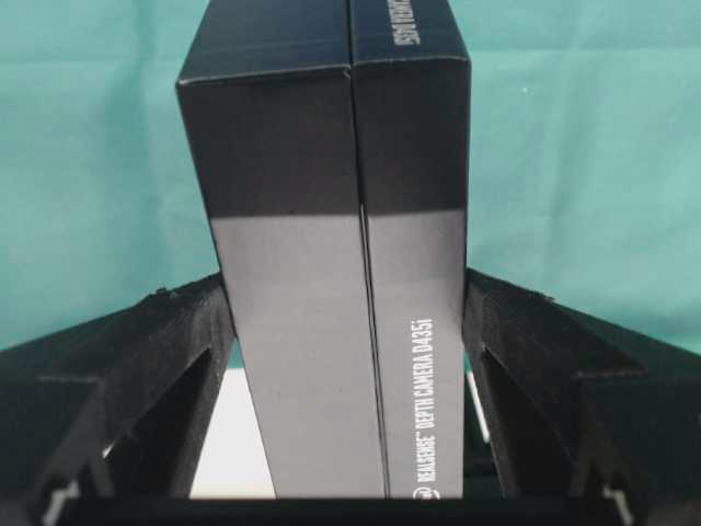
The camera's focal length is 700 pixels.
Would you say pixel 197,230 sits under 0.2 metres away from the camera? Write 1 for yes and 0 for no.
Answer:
0
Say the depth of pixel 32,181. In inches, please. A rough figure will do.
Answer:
18 inches or so.
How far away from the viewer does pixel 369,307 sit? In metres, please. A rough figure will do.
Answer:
Close to 0.15 metres.
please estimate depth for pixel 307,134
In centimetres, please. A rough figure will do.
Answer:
Depth: 13 centimetres.
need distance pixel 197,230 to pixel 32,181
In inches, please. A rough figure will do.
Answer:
Close to 4 inches.
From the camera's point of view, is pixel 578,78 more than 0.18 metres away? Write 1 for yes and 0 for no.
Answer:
1
